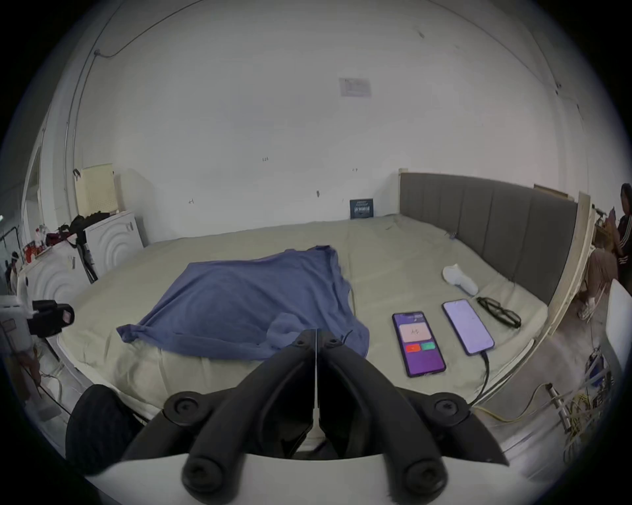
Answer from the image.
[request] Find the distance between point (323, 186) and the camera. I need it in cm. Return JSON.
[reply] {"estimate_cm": 124.5}
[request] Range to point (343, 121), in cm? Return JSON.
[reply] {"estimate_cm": 107.0}
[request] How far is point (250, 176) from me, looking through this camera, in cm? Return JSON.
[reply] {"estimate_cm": 117.9}
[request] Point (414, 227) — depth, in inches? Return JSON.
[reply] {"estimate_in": 34.0}
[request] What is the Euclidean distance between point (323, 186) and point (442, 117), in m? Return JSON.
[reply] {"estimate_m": 1.189}
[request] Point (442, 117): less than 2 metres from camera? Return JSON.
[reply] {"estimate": true}
